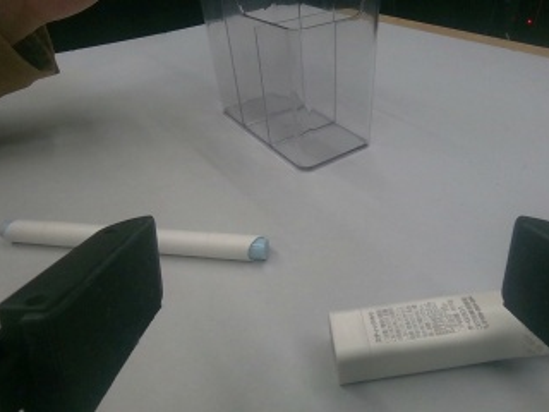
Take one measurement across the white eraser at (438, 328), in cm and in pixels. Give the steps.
Actual size ≈ 2.4 cm
Opposite edges: (434, 297), (445, 368)
Apparent size = √((445 - 434)² + (368 - 297)²) = 72 px
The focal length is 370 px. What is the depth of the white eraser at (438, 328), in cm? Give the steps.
Distance = focal length · actual size / apparent size = 370 · 2.4 / 72 = 12.3 cm
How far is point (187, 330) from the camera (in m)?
0.156
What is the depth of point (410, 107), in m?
0.308
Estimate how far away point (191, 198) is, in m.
0.227
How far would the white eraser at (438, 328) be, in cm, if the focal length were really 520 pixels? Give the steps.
Distance = focal length · actual size / apparent size = 520 · 2.4 / 72 = 17.3 cm
